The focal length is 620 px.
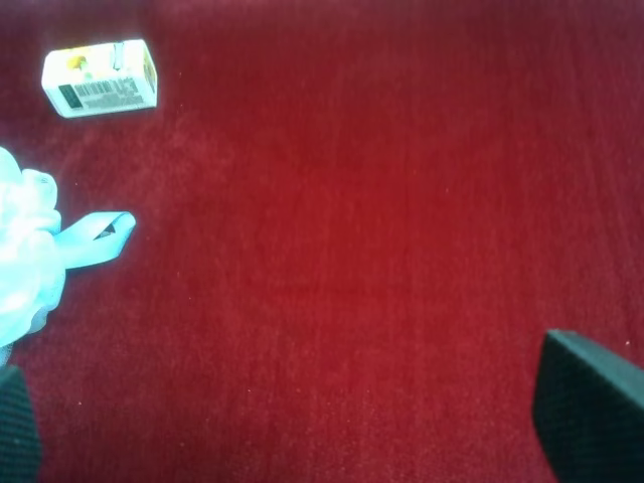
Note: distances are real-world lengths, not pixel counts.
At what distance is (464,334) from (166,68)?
1.148ft

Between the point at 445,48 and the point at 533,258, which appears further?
the point at 445,48

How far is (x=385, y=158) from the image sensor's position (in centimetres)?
47.7

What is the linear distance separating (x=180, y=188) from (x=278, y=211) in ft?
0.262

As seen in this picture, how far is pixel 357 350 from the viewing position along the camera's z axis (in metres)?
0.391

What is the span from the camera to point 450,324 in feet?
1.303

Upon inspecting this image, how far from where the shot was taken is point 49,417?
38.0 centimetres

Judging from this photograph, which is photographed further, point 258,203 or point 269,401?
point 258,203

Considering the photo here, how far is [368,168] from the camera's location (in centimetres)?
47.2

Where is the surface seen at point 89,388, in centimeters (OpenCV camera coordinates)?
(-14.9, 8.4, 38.9)

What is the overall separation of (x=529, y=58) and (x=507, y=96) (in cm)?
4.9

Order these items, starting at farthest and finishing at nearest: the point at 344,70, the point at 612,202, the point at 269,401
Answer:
the point at 344,70 > the point at 612,202 > the point at 269,401

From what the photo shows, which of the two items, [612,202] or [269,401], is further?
[612,202]

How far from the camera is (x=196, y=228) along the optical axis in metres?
0.451

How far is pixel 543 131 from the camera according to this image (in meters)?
0.481

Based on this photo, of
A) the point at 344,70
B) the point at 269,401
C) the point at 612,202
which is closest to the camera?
the point at 269,401

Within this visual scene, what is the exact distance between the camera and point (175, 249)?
44.2 cm

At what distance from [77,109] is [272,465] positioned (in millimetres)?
335

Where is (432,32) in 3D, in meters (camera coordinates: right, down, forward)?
(0.093, -0.198, 0.553)

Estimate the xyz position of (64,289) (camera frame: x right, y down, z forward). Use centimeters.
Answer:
(-18.1, 2.4, 42.9)

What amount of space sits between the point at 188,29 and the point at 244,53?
0.066 m

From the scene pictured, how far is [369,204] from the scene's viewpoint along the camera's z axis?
0.453 metres

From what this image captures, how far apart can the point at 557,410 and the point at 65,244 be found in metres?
0.372
